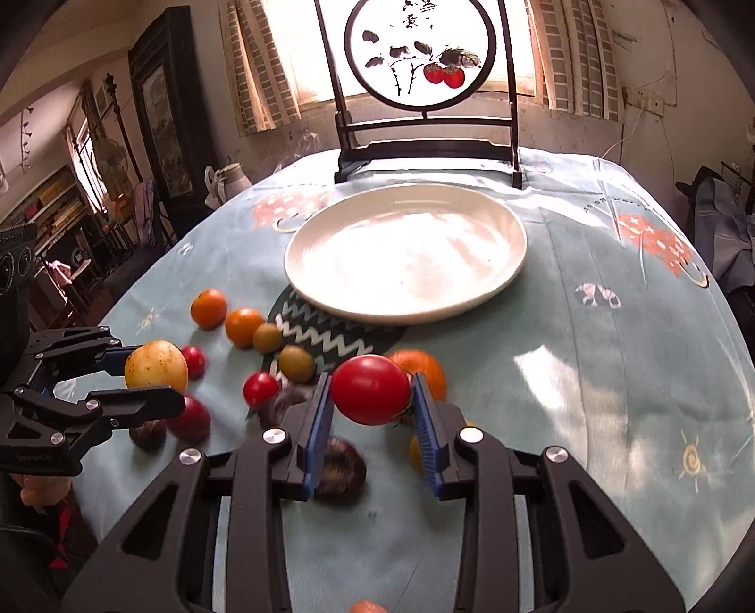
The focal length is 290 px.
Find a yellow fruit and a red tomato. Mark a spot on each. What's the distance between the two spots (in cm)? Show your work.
Yellow fruit: pixel (158, 362), depth ≈ 11.5 cm
Red tomato: pixel (368, 388), depth ≈ 10.1 cm
Difference in the image plane ≈ 10.6 cm
Depth difference = 11.5 - 10.1 = 1.4 cm
Total distance = sqrt(difference in the image plane^2 + depth difference^2) = sqrt(10.6^2 + 1.4^2) = 10.7 cm
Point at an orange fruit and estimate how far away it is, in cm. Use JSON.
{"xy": [211, 305], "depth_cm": 27.5}
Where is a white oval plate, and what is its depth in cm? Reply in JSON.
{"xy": [413, 254], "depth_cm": 30.6}
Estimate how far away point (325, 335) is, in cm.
25.2
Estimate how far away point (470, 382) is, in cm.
18.9
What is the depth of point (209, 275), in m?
0.36
